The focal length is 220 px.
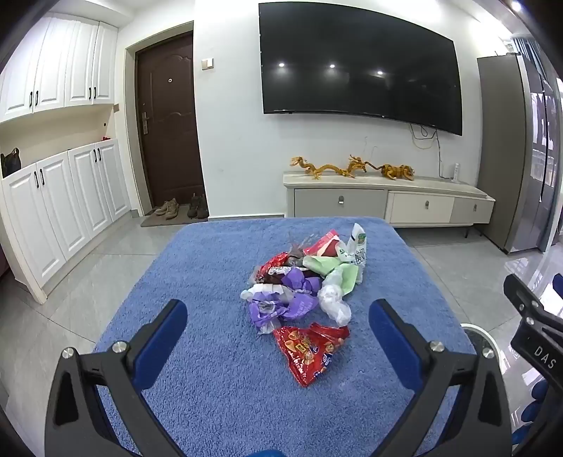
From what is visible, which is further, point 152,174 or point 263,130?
point 152,174

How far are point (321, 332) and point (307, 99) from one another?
52.61 inches

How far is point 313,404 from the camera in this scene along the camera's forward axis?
0.593ft

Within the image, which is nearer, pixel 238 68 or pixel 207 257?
pixel 207 257

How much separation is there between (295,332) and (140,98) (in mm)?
2616

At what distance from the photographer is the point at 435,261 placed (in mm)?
1117

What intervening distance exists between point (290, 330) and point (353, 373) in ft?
0.324

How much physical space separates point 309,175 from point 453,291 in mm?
1117

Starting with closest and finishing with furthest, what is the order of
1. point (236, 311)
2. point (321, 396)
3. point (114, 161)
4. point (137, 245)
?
point (321, 396)
point (236, 311)
point (137, 245)
point (114, 161)

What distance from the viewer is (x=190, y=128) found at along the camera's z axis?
181.7 cm

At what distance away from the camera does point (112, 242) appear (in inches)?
62.92

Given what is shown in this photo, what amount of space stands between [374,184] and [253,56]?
3.765 ft

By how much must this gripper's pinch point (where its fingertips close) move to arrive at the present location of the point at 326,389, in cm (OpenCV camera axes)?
(5.4, 13.8, 6.6)

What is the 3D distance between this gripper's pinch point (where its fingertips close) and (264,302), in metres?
0.158

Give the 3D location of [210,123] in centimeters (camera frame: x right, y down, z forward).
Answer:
(-46.4, -78.2, 128.5)

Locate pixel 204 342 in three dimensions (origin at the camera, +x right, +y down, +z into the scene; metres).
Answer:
(-0.102, 0.146, 0.262)

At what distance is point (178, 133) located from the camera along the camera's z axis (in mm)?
1839

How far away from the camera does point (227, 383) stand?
0.685 feet

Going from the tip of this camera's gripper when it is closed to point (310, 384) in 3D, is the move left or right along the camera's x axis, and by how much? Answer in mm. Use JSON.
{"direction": "right", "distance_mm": 38}

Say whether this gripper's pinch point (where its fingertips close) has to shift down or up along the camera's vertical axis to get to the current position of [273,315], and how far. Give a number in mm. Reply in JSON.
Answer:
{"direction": "down", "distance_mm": 68}

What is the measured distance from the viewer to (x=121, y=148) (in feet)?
5.504

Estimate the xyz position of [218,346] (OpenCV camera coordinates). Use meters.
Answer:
(-0.080, 0.148, 0.258)

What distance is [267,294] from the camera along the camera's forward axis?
11.30 inches

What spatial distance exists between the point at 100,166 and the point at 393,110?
250.0 cm

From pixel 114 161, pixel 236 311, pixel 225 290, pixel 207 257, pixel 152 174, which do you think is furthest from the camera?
pixel 152 174

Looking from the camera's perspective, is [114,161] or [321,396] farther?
[114,161]

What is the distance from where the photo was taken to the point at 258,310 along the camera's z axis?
27.5 cm
